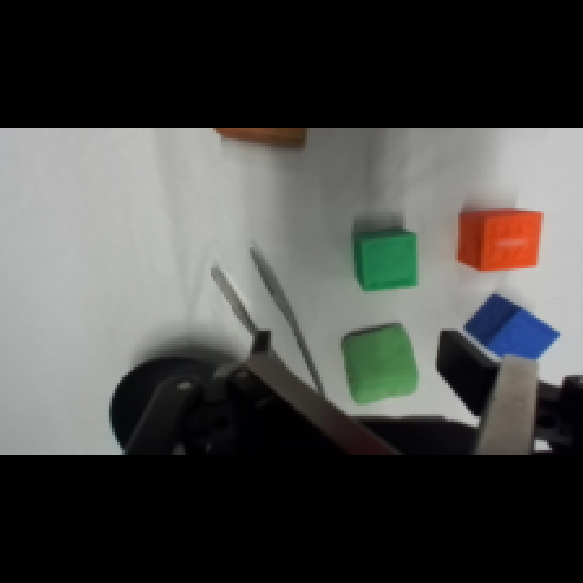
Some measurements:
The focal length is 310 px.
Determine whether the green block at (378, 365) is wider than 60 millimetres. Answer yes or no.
yes
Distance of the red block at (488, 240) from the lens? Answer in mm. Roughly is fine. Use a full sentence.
The distance between the lens and the red block at (488, 240) is 316 millimetres.
